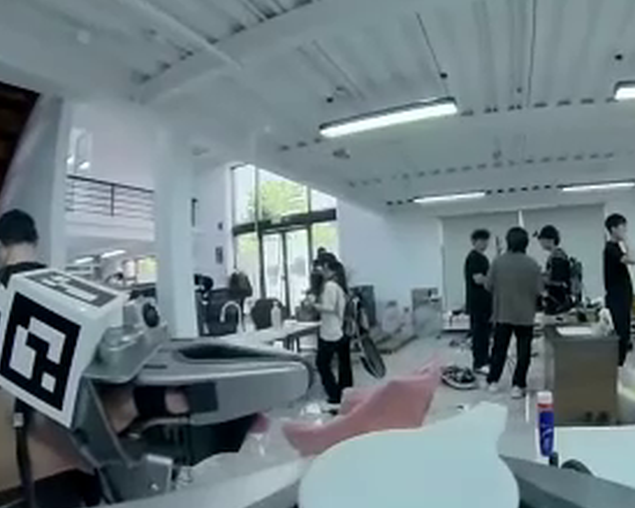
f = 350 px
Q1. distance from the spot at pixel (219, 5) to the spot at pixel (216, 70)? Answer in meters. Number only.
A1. 0.44

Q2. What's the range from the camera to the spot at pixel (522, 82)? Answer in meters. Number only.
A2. 2.52

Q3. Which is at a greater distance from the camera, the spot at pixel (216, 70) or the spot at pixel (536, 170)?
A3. spot at pixel (536, 170)

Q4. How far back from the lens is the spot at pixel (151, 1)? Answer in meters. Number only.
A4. 1.85

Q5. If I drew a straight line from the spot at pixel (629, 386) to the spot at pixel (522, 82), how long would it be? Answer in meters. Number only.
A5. 2.81

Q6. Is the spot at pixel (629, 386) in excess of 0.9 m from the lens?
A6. Yes.

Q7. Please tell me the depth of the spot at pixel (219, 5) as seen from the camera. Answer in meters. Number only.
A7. 1.95

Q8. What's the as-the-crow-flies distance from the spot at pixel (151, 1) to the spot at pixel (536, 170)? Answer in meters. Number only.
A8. 4.91

